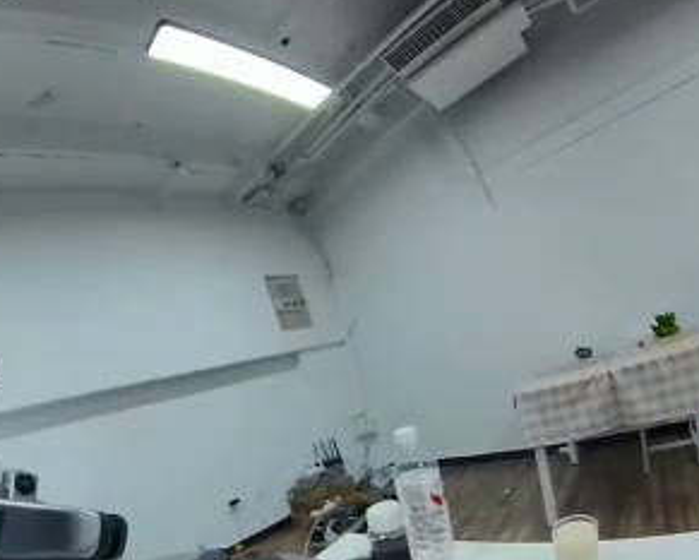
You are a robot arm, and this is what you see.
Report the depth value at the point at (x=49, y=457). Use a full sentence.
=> Seen from the camera, the point at (x=49, y=457) lies at a depth of 1465 millimeters.
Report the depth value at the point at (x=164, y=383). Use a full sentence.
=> Seen from the camera, the point at (x=164, y=383) lies at a depth of 2255 millimeters.
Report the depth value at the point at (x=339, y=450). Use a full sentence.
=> Seen from the camera, the point at (x=339, y=450) lies at a depth of 3187 millimeters.
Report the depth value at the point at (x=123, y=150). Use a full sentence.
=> Seen from the camera, the point at (x=123, y=150) lies at a depth of 2273 millimeters.
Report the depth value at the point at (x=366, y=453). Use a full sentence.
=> Seen from the camera, the point at (x=366, y=453) lies at a depth of 3409 millimeters.
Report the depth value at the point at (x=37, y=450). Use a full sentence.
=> Seen from the camera, the point at (x=37, y=450) lies at a depth of 1433 millimeters.
